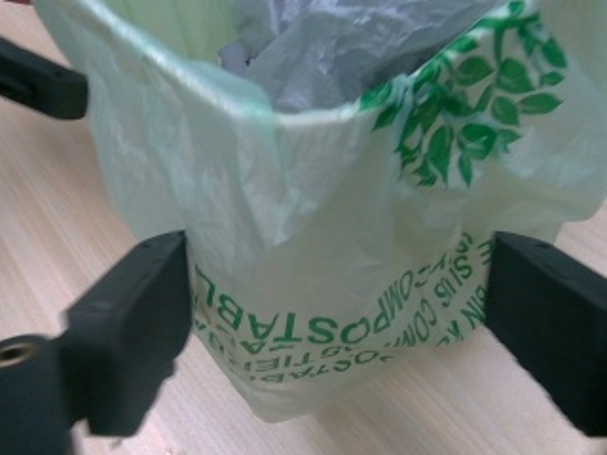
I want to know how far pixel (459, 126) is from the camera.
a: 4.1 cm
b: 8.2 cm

b

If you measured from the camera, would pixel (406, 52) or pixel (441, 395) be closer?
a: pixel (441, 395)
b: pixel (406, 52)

b

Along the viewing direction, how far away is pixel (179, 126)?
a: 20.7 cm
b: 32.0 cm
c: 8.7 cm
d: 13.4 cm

c

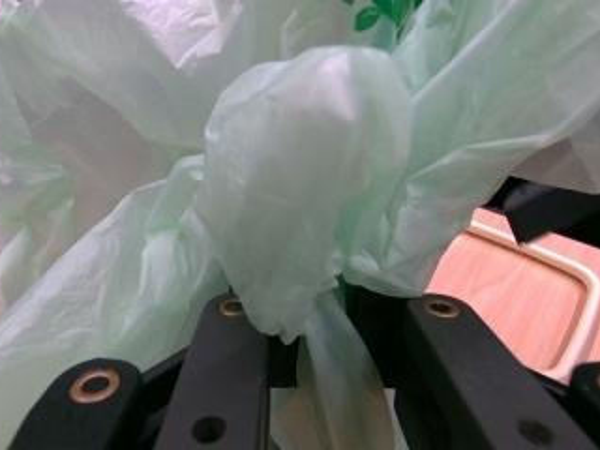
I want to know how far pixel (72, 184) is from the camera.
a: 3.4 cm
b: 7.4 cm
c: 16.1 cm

c

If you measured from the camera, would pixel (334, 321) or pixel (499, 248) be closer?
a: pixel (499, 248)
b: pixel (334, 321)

b

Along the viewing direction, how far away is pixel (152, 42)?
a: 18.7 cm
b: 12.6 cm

b

